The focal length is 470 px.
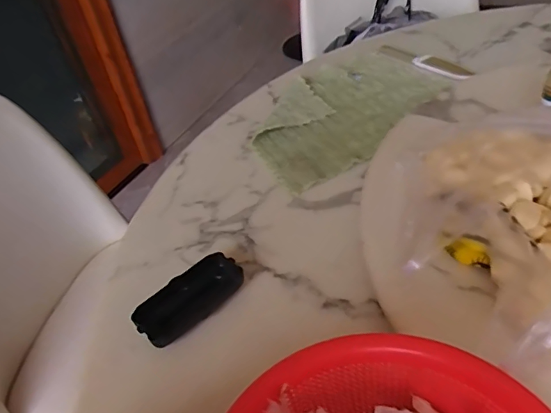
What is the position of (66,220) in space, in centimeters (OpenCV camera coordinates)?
(-46.6, 3.2, 103.8)

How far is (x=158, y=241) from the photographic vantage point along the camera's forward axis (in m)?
0.562

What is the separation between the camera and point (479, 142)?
0.483 meters

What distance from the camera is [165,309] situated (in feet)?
1.531

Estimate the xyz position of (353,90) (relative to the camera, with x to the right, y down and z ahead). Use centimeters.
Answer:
(12.7, -18.8, 75.5)

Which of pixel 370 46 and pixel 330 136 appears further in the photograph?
pixel 370 46

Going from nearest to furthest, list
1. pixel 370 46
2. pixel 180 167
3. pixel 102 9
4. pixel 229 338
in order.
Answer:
pixel 229 338, pixel 180 167, pixel 370 46, pixel 102 9

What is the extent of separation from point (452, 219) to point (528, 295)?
88 mm

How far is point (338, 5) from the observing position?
1.113 meters

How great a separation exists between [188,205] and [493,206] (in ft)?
1.184

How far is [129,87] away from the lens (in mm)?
1874

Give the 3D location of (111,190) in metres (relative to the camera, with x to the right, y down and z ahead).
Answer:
(-0.680, -0.065, 1.931)

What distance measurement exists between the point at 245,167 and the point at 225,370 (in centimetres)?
30.0

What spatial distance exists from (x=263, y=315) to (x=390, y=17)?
3.069 ft

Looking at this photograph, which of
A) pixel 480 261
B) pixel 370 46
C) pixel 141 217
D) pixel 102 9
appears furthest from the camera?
pixel 102 9

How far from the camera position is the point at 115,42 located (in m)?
1.786

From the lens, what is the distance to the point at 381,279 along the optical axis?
1.447 ft

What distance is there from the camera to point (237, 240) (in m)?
0.547

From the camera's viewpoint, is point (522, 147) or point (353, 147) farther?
point (353, 147)

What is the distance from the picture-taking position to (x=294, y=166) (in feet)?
2.062

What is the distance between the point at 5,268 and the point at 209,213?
658 mm

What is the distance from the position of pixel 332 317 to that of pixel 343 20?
2.926 feet
